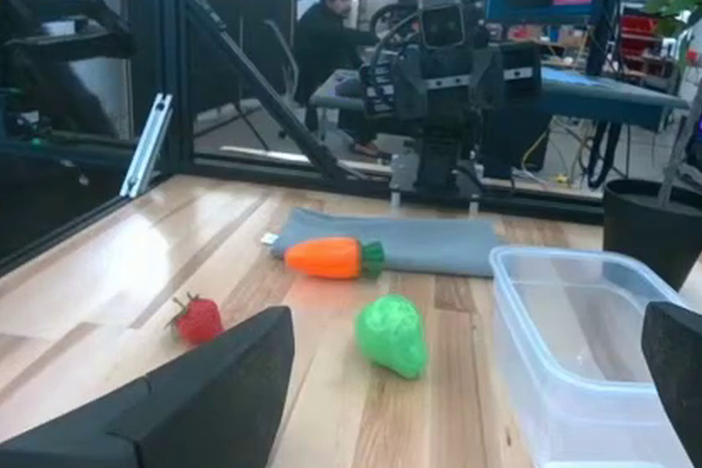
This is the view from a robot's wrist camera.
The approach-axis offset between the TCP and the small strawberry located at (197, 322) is 24.5 centimetres.
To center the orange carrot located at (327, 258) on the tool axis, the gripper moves 9.5 centimetres left and 14.6 centimetres down.
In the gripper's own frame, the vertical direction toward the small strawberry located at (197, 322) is down.
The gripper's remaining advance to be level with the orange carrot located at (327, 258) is 36.7 centimetres.
